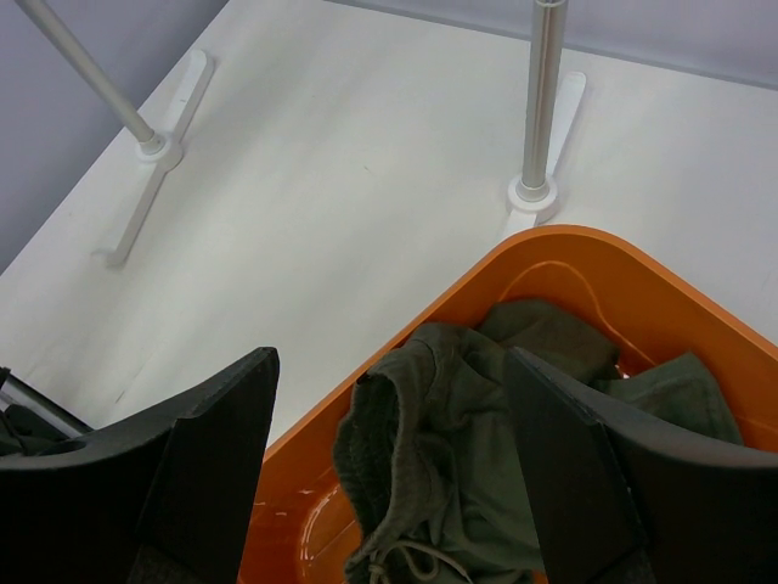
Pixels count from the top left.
1. Robot, how far are your fingertips from the orange basket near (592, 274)? A rough figure will do. Use a full sentence.
The distance from the fingertips to the orange basket is 28cm.
